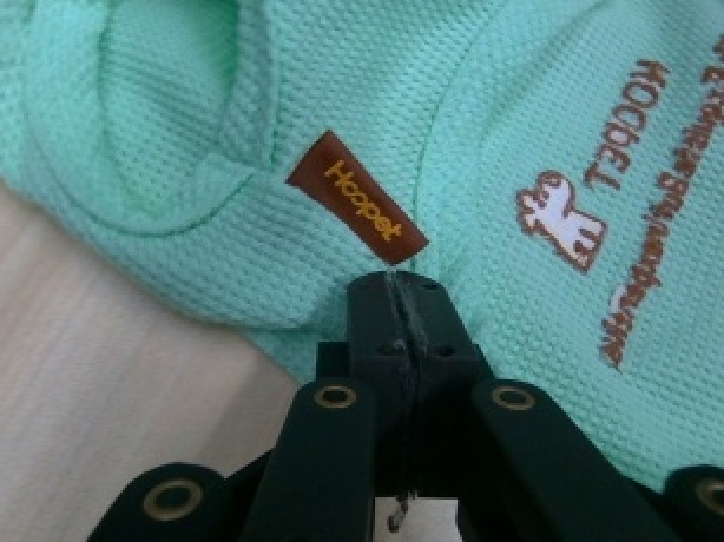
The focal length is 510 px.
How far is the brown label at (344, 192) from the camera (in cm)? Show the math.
Real size ~ 2.8 cm
Edges: (305, 153), (409, 257)
Size in pixels = sqrt((409 - 305)**2 + (257 - 153)**2) = 147 px
Distance from the camera = focal length * real size / size in pixels = 510 * 2.8 / 147 = 9.7 cm
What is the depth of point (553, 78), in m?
0.13
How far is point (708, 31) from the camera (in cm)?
14.8
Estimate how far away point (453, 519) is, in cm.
9.2
